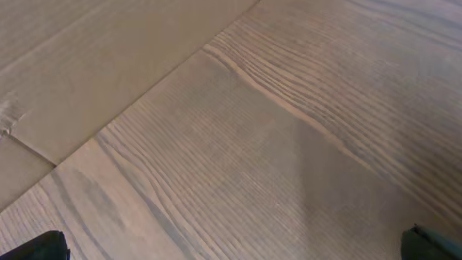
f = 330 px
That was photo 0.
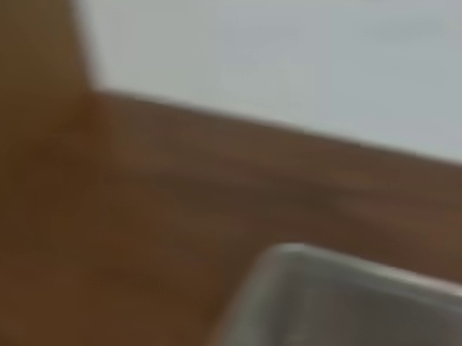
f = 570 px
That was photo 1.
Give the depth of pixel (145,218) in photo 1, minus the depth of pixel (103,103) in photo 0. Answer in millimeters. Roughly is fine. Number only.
145

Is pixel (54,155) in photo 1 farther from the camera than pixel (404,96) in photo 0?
yes

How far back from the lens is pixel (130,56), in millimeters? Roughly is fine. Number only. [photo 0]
410

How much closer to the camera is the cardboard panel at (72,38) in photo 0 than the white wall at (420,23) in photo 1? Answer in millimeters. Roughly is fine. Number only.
176

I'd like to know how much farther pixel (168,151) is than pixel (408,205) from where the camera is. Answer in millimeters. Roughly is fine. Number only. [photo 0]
95

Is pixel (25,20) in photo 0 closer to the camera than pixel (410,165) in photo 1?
yes

